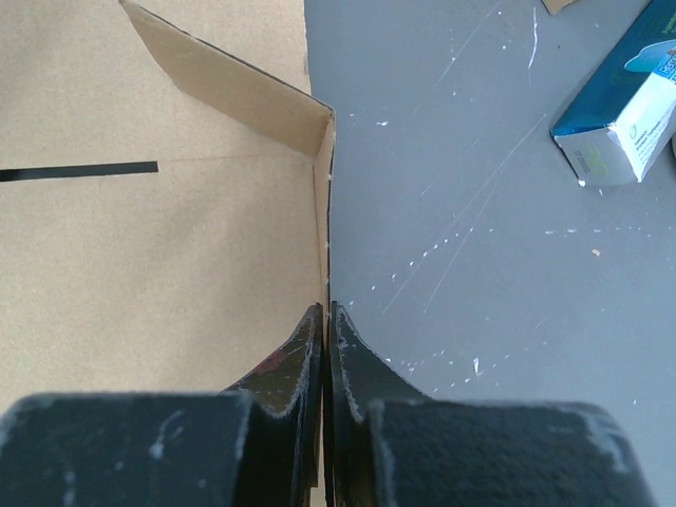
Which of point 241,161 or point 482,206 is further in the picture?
point 482,206

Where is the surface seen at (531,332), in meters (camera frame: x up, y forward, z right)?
(-0.051, 0.281, 0.132)

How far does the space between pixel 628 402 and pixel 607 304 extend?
8.6cm

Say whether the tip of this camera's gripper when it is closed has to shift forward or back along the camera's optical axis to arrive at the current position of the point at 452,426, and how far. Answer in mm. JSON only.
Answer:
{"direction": "back", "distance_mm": 117}

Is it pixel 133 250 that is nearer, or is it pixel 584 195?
pixel 133 250

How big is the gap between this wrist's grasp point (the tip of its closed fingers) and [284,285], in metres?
0.051

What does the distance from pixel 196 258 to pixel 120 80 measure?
7.8 cm

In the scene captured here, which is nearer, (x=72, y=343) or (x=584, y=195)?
(x=72, y=343)

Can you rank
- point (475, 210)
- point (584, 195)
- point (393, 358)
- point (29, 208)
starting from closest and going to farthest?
point (29, 208) → point (393, 358) → point (475, 210) → point (584, 195)

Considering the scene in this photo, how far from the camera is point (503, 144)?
0.265 metres

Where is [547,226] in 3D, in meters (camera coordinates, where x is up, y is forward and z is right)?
(0.021, 0.283, 0.145)

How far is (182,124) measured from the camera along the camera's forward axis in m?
0.175

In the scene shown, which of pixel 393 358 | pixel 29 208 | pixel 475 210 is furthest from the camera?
pixel 475 210

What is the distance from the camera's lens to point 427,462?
0.099 feet

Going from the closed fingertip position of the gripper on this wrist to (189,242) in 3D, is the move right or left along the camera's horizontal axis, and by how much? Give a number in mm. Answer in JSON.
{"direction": "left", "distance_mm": 60}

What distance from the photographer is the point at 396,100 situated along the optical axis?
0.765ft

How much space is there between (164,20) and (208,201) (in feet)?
0.264

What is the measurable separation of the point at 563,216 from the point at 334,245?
17.6 cm

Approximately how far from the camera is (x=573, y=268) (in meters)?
0.295

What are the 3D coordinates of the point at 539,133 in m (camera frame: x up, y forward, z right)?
(0.084, 0.278, 0.136)

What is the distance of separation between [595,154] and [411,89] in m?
0.133

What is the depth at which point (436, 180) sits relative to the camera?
24.6 centimetres

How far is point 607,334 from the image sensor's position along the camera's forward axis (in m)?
0.313

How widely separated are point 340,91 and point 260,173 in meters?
0.070

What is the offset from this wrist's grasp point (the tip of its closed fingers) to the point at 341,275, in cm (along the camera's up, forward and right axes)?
(1.0, 7.4, 0.6)

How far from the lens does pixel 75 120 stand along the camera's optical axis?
0.530 feet

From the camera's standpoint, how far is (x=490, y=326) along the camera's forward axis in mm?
266
